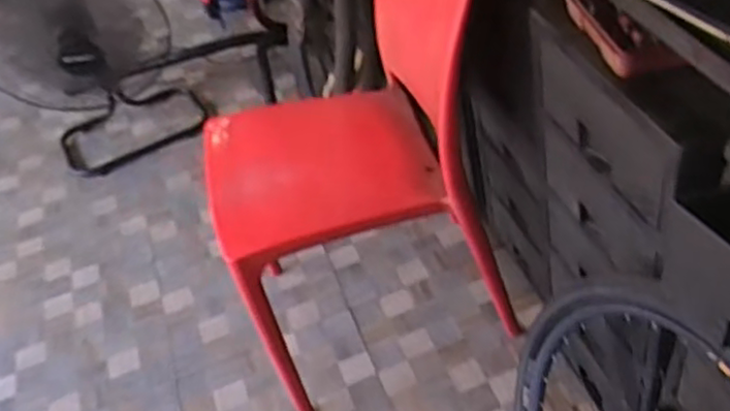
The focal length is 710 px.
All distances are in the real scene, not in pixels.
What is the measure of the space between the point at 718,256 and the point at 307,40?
1763mm

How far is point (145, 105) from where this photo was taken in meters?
2.513

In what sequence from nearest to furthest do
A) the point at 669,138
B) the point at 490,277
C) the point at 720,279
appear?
the point at 720,279 → the point at 669,138 → the point at 490,277

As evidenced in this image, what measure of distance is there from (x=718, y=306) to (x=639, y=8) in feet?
1.036

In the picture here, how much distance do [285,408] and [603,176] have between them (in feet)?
2.880

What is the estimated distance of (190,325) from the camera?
173.4 centimetres

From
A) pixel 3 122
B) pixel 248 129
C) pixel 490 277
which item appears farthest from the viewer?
pixel 3 122

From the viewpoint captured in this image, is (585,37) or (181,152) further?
(181,152)

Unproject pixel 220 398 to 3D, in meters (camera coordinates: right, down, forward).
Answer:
(-0.299, 0.412, 1.562)

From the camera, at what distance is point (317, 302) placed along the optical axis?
5.583ft

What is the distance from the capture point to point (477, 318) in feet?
5.030

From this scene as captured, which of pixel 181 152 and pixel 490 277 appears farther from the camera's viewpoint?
pixel 181 152

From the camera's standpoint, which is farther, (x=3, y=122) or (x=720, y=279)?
(x=3, y=122)

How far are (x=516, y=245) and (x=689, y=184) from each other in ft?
2.922

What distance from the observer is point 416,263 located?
67.42 inches

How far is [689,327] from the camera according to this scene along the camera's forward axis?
0.735 metres

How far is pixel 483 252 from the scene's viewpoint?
4.274ft

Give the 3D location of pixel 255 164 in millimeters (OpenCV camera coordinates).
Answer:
(-215, -81, 1532)

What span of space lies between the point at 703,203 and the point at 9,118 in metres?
2.378

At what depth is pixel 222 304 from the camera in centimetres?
179.5

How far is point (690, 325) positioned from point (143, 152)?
6.313 feet

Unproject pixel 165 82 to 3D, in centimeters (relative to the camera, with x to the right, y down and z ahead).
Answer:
(-64.7, -40.7, 257.8)

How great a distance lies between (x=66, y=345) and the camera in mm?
1764
